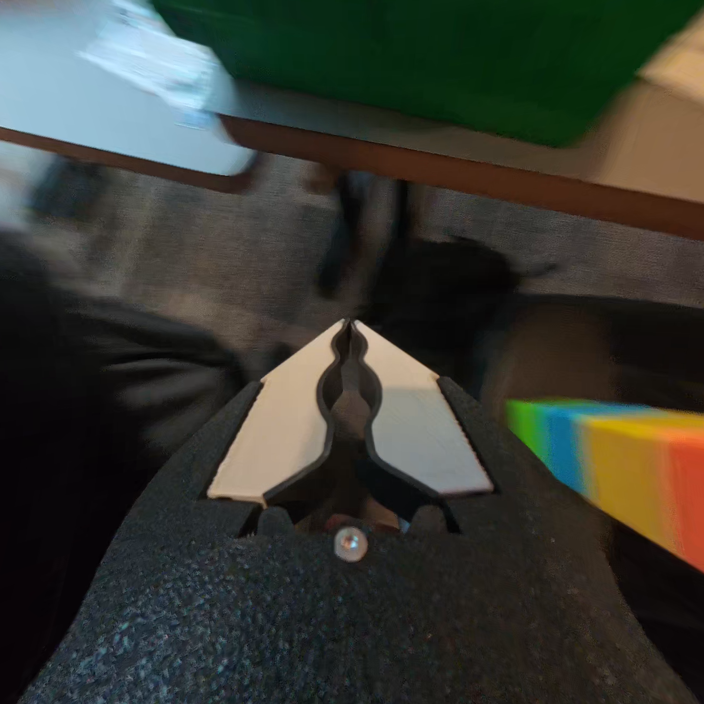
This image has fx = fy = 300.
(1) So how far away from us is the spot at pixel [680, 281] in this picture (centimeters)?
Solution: around 87.4 centimetres
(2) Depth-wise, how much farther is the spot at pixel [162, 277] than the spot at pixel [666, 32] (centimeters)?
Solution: around 94.6 centimetres
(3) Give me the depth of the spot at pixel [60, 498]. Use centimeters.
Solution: around 11.4 centimetres
